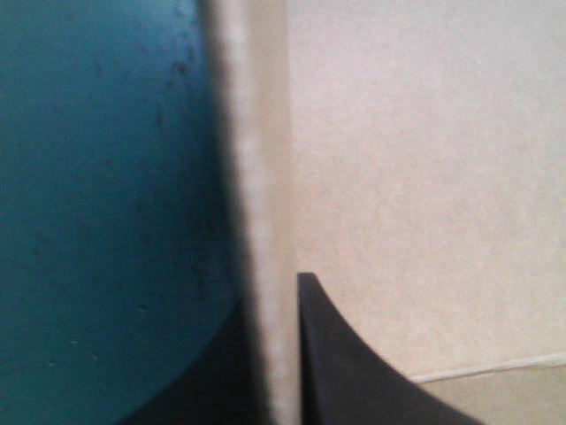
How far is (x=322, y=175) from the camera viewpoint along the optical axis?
0.534 feet

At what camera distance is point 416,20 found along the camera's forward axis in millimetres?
152

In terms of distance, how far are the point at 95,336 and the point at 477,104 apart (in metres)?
0.17

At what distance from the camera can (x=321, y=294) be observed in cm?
10.2

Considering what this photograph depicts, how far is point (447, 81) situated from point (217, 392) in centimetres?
13.5

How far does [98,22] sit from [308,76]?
0.07 metres

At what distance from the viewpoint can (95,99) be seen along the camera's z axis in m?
0.15

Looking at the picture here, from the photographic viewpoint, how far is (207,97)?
156mm

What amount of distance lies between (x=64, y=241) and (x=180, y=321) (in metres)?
0.06

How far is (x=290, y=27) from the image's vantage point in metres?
0.15

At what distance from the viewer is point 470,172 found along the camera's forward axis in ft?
0.55

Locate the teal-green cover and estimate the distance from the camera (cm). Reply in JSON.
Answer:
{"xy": [97, 178], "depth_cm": 16.1}

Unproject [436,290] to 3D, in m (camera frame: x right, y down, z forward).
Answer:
(0.064, 0.041, 0.179)

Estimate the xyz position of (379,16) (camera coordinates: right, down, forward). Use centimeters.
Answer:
(3.4, -6.0, 15.1)

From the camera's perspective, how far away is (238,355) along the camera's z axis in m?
0.08
